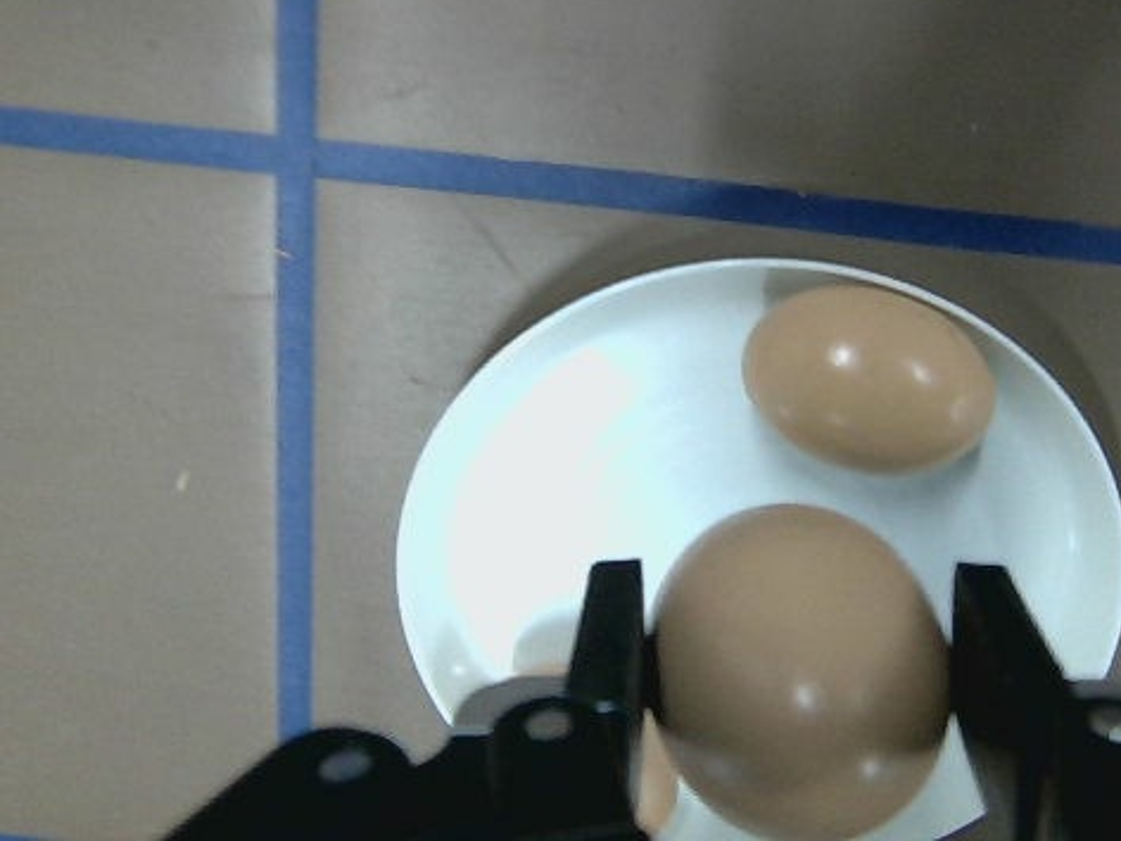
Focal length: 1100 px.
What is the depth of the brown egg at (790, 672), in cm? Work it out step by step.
True size ≈ 3.7 cm
Edges: (656, 672), (946, 672)
Size in pixels = 946 - 656 = 290 px
Depth = focal length · true size / size in pixels = 1100 · 3.7 / 290 = 14.0 cm
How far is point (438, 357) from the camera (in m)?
0.279
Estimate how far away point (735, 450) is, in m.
0.277
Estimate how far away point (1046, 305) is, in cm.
26.7
